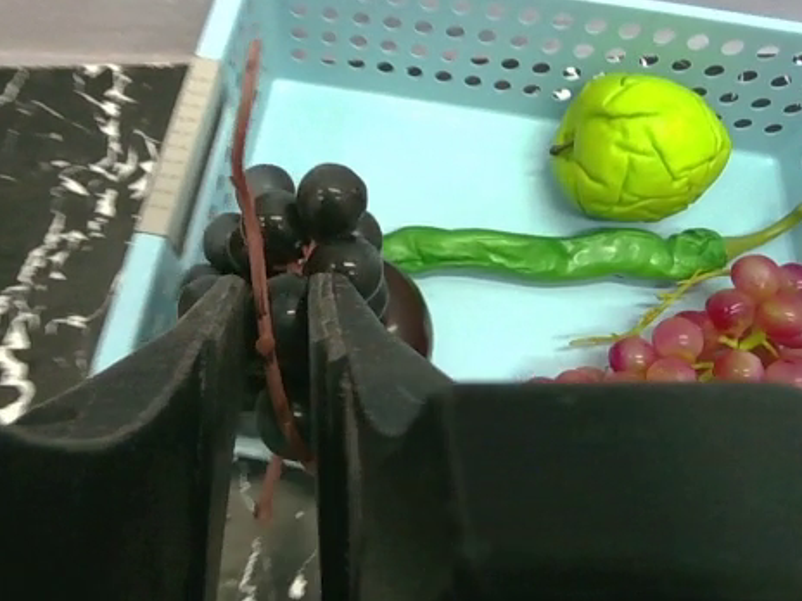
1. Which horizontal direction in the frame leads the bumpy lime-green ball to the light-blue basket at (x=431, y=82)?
left
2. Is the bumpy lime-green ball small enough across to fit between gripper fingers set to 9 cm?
yes
